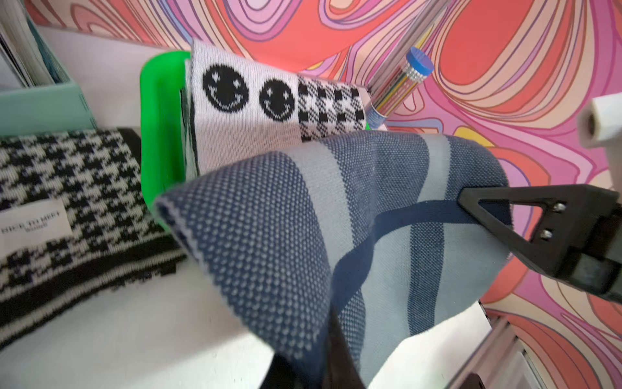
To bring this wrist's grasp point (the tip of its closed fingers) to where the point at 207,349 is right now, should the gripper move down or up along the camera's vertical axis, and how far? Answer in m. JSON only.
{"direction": "down", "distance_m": 0.125}

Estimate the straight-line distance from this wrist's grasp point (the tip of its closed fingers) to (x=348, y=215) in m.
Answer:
0.046

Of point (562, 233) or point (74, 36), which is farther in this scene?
point (74, 36)

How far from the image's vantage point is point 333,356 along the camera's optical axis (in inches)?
2.52

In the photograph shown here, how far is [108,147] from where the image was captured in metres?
0.258

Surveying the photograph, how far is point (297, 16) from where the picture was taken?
504 millimetres

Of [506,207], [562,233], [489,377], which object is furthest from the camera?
[489,377]

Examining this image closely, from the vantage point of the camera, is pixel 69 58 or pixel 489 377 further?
pixel 489 377

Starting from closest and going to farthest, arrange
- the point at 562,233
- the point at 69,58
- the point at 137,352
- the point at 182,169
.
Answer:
the point at 562,233 < the point at 137,352 < the point at 182,169 < the point at 69,58

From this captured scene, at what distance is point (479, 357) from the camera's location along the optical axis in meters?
0.445

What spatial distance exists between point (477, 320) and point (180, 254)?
61.8cm

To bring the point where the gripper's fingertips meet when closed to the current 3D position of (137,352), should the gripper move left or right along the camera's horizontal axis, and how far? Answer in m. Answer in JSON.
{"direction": "left", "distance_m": 0.185}

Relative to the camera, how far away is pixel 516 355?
1.621 ft

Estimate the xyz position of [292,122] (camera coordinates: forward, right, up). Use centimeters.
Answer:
(36.8, -3.2, 11.0)

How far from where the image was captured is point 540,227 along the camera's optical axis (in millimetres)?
182

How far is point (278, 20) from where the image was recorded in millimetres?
495

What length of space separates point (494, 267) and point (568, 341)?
47.2 centimetres

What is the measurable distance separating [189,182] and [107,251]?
22.9 cm

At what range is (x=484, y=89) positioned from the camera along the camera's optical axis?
1.731ft

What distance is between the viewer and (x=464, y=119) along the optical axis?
0.570 meters

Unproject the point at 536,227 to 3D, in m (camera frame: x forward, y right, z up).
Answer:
(0.186, 0.193, -0.029)

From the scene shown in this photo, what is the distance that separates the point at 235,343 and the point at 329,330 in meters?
0.259

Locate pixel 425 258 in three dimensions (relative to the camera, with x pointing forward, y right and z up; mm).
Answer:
(215, 112, -62)

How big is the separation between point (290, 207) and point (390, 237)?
146 mm

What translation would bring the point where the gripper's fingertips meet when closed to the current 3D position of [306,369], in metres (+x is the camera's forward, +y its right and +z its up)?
(-0.035, -0.002, 0.004)

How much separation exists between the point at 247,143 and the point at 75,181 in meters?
0.190

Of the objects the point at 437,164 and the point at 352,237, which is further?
the point at 437,164
